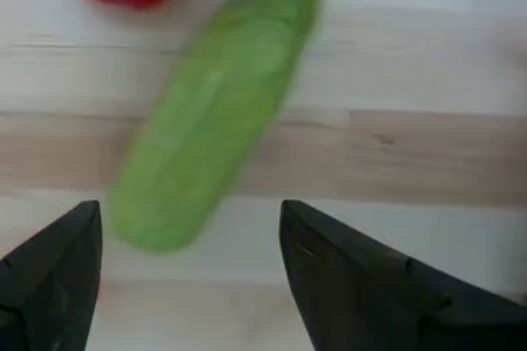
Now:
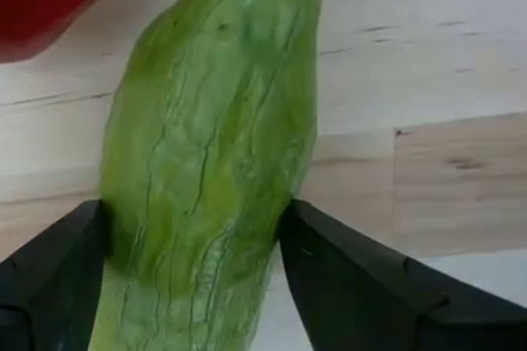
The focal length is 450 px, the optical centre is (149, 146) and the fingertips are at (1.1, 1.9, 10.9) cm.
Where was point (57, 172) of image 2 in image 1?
[119, 100]
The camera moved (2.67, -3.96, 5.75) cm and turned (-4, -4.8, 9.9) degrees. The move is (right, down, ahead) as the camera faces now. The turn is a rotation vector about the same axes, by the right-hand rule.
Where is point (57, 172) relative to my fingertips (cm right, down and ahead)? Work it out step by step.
In image 1: (119, 100)
Lens distortion: small
Without the rotation = (119, 100) rotated by (4, 4.8, -9.9) degrees = (146, 71)
Parallax in y = 71 − 172 = -101 px
Pixels from centre = 71 − 146 = -75 px
Depth = (focal length × move down − pixels from centre × move ahead) / parallax = (450 × (-3.96) − (-75) × 5.75) / (-101) = (-1782 − (-431.25)) / (-101) = -1350.75 / (-101) = 13.4 cm
Right of the camera = (x − centre x) × depth / focal length = (57 − 149) × 13.4 / 450 = -2.7 cm
Down from the camera = (y − centre y) × depth / focal length = (172 − 146) × 13.4 / 450 = 0.8 cm
From the fingertips = (right, down, depth) − fingertips = (-2.7, 0.8, 13.4) − (1.1, 1.9, 10.9) = (-3.8, -1.1, 2.5) cm
Between the fingers? no
